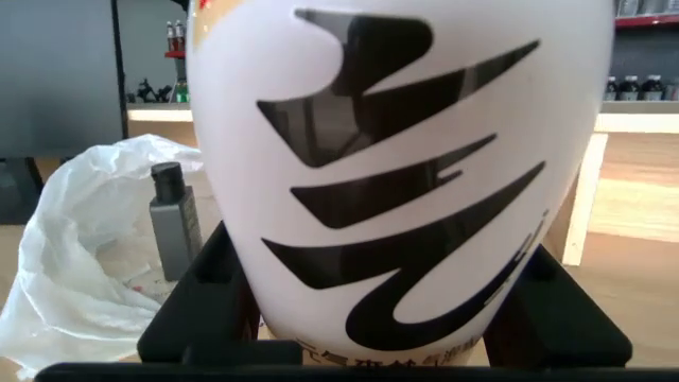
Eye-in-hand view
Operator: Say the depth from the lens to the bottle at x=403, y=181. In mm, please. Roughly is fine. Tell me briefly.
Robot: Approximately 52 mm.
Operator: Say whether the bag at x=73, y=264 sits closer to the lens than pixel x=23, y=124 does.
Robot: yes
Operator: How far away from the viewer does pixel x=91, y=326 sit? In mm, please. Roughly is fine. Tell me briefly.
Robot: I'd estimate 322 mm.
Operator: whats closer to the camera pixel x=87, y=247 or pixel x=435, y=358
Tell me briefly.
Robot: Going with pixel x=435, y=358.
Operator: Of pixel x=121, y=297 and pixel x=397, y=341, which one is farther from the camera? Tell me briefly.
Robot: Pixel x=121, y=297 is the farther one.
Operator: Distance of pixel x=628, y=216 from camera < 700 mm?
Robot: yes
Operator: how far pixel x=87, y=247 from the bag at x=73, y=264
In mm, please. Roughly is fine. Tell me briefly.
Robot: Somewhere around 41 mm.
